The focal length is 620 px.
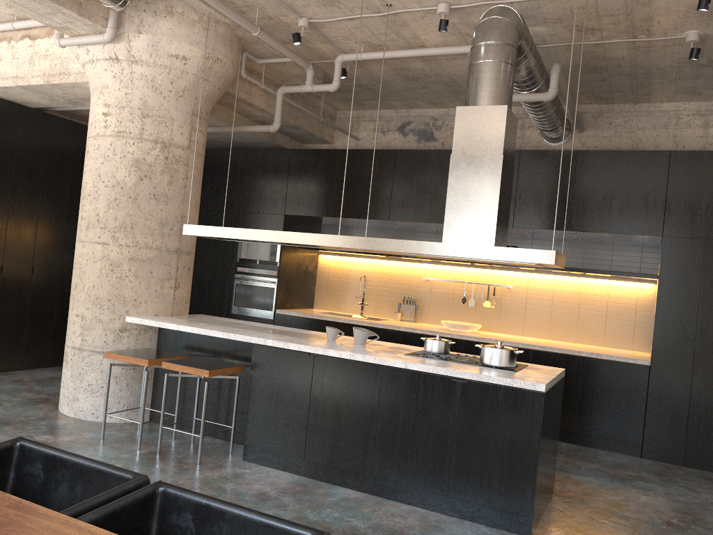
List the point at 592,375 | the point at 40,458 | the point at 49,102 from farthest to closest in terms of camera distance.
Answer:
1. the point at 49,102
2. the point at 592,375
3. the point at 40,458

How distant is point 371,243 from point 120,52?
280 centimetres

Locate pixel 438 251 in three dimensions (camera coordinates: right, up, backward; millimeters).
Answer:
(579, 111, -4366)

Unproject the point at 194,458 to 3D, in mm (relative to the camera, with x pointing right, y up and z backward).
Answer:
(-1223, -1444, -4666)

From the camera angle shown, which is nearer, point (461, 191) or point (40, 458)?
point (40, 458)

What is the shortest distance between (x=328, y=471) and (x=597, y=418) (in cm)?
318

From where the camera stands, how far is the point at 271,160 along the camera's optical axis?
317 inches

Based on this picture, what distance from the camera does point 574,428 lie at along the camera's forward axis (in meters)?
6.30

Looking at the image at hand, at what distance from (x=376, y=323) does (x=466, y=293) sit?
134 centimetres

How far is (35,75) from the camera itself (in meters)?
5.96

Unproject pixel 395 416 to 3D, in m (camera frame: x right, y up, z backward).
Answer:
(0.26, -1.02, -4.21)

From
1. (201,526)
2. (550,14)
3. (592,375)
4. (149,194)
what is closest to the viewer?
(201,526)

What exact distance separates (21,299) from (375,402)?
492cm

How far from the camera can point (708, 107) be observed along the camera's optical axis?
6833mm

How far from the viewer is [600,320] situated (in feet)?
23.6

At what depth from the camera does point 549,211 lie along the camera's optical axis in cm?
651

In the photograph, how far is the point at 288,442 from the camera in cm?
456

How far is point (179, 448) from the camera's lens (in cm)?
488

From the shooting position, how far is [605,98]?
7.09m

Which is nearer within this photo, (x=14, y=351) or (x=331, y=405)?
(x=331, y=405)

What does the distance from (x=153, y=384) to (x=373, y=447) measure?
2356mm

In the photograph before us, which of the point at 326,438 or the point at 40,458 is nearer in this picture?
the point at 40,458

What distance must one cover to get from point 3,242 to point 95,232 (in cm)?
214
